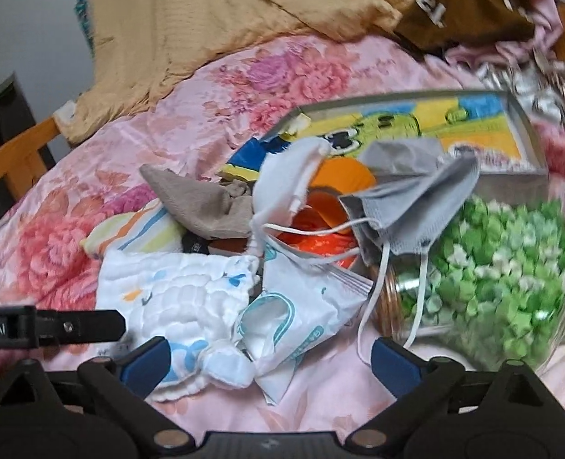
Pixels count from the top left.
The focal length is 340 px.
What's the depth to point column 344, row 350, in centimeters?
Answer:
18.1 cm
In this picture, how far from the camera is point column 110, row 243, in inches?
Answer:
10.9 in
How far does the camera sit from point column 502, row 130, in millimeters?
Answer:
342 mm
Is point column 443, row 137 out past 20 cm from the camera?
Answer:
yes
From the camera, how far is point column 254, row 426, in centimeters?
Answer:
16.3 cm
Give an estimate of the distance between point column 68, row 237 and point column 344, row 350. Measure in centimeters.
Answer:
33.5 cm
